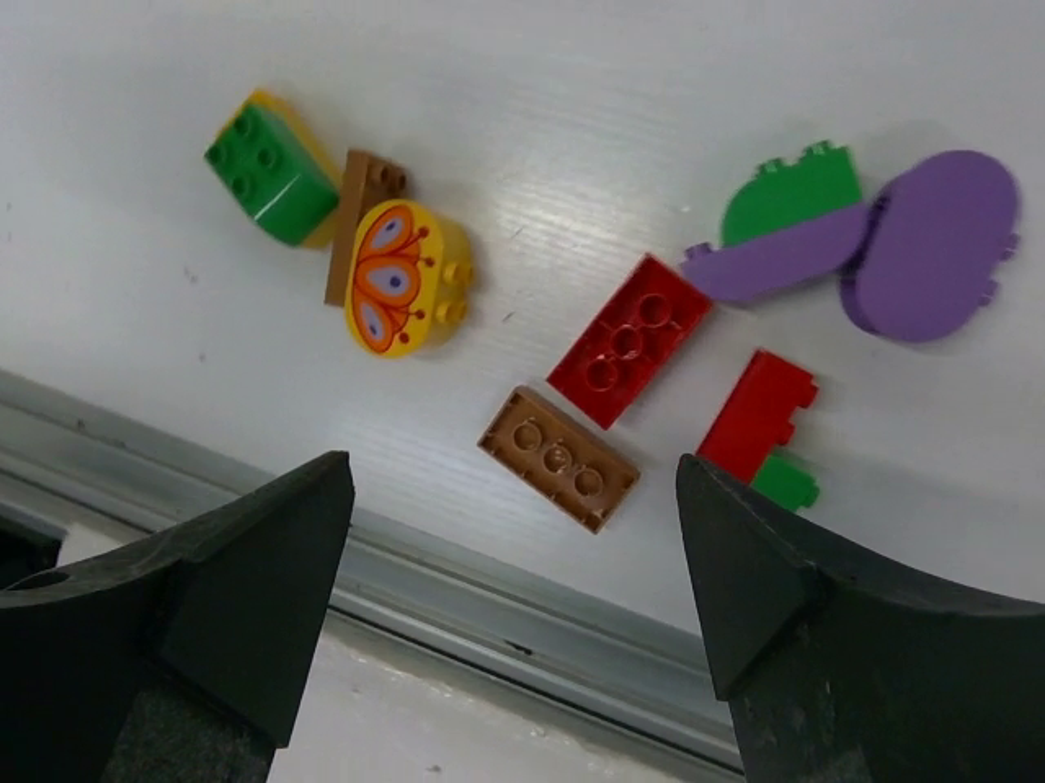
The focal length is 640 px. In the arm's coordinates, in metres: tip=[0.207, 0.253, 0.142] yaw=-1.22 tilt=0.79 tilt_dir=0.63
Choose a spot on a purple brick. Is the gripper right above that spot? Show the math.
Purple brick: at (920, 281)
Spot straight below the gripper: (598, 405)
Offset right in the picture ≈ 0.109 m
Offset up in the picture ≈ 0.047 m
Picture right, in the arm's axes = (cos(yaw), sin(yaw)) = (cos(-1.22), sin(-1.22)) = (0.344, -0.939)
Picture up, in the arm's axes = (-sin(yaw), cos(yaw)) = (0.939, 0.344)
Move = offset right × picture right + offset up × picture up = 0.109 × (0.344, -0.939) + 0.047 × (0.939, 0.344) = (0.082, -0.086) m
Target = tip + move = (0.207, 0.253) + (0.082, -0.086) = (0.289, 0.167) m
Distance to move = √(0.082² + (-0.086)²) = 0.119 m
Lined up (within 0.02 m)? 0.119 ≥ 0.02, so no
